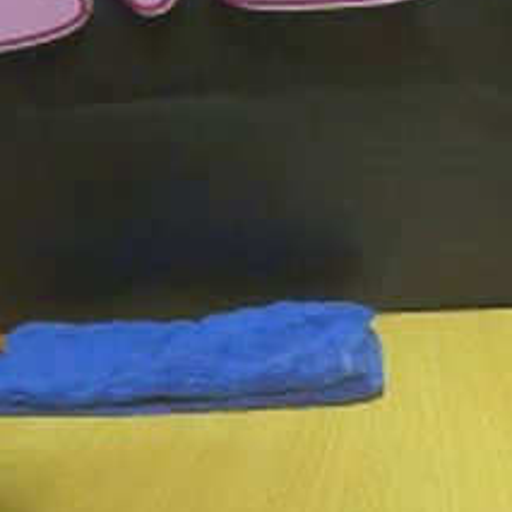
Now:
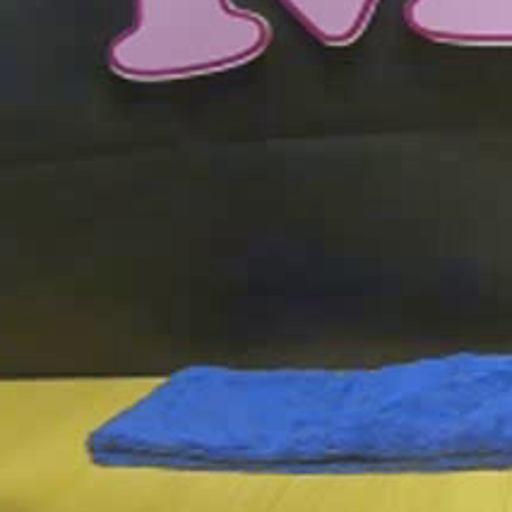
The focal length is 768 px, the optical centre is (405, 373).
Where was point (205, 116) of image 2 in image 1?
[36, 84]
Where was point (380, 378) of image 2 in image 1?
[199, 330]
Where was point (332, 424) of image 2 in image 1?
[147, 372]
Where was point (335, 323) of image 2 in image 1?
[157, 279]
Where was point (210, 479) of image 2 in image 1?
[33, 427]
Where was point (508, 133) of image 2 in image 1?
[315, 93]
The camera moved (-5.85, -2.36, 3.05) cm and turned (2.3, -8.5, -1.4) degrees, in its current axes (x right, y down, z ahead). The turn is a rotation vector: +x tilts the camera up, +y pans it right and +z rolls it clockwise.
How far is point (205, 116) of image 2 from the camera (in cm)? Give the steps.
Match in image 1: (36, 84)
Lens distortion: too large to triangulate
Depth ≈ 56.3 cm
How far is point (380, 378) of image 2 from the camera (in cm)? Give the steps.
Match in image 1: (199, 330)
Lens distortion: too large to triangulate
Depth ≈ 62.7 cm
